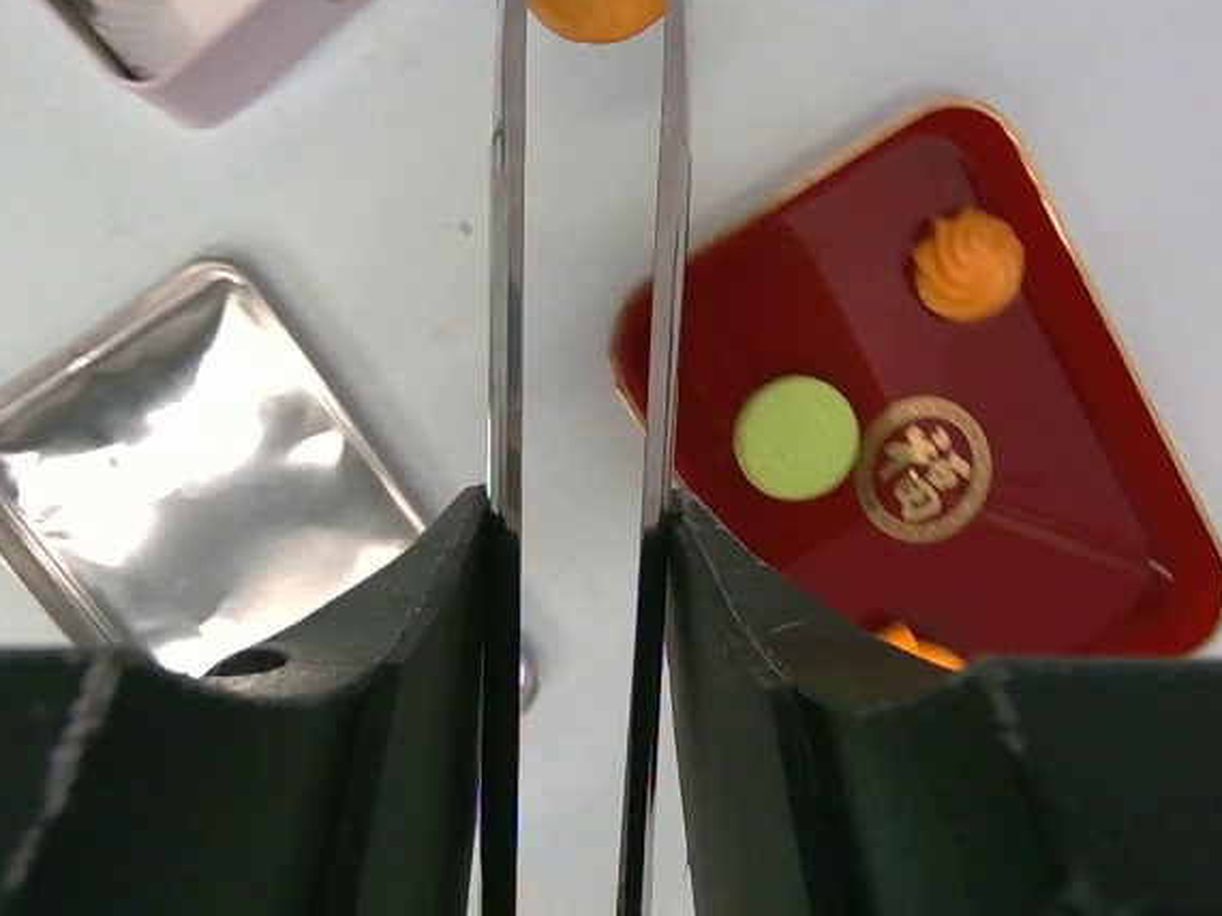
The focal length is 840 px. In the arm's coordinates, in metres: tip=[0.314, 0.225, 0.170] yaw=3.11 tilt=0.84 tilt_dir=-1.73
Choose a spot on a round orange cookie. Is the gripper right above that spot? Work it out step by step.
Round orange cookie: pixel (968, 264)
Going straight down, the gripper lands at: (524, 430)
Error right in the picture ≈ 0.158 m
Error up in the picture ≈ 0.058 m
Picture right, in the arm's axes = (cos(yaw), sin(yaw)) = (cos(3.11), sin(3.11)) = (-1.000, 0.032)
Picture up, in the arm's axes = (-sin(yaw), cos(yaw)) = (-0.032, -1.000)
Move = error right × picture right + error up × picture up = 0.158 × (-1.000, 0.032) + 0.058 × (-0.032, -1.000) = (-0.160, -0.053) m
New position = tip + move = (0.314, 0.225) + (-0.160, -0.053) = (0.154, 0.172) m
Length of the move = √((-0.160)² + (-0.053)²) = 0.169 m
Lined up (within 0.02 m)? 0.169 ≥ 0.02, so no
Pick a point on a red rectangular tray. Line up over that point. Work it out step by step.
Red rectangular tray: pixel (1086, 551)
Going straight down, the gripper lands at: (524, 430)
Error right in the picture ≈ 0.224 m
Error up in the picture ≈ -0.052 m
Picture right, in the arm's axes = (cos(yaw), sin(yaw)) = (cos(3.11), sin(3.11)) = (-1.000, 0.032)
Picture up, in the arm's axes = (-sin(yaw), cos(yaw)) = (-0.032, -1.000)
Move = error right × picture right + error up × picture up = 0.224 × (-1.000, 0.032) + (-0.052) × (-0.032, -1.000) = (-0.222, 0.059) m
New position = tip + move = (0.314, 0.225) + (-0.222, 0.059) = (0.092, 0.284) m
Length of the move = √((-0.222)² + 0.059²) = 0.230 m
Lined up already (within 0.02 m)? 0.230 ≥ 0.02, so no
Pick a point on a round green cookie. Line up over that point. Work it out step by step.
Round green cookie: pixel (797, 433)
Going straight down, the gripper lands at: (524, 430)
Error right in the picture ≈ 0.097 m
Error up in the picture ≈ -0.002 m
Picture right, in the arm's axes = (cos(yaw), sin(yaw)) = (cos(3.11), sin(3.11)) = (-1.000, 0.032)
Picture up, in the arm's axes = (-sin(yaw), cos(yaw)) = (-0.032, -1.000)
Move = error right × picture right + error up × picture up = 0.097 × (-1.000, 0.032) + (-0.002) × (-0.032, -1.000) = (-0.097, 0.005) m
New position = tip + move = (0.314, 0.225) + (-0.097, 0.005) = (0.217, 0.230) m
Length of the move = √((-0.097)² + 0.005²) = 0.097 m
Lined up already (within 0.02 m)? 0.097 ≥ 0.02, so no
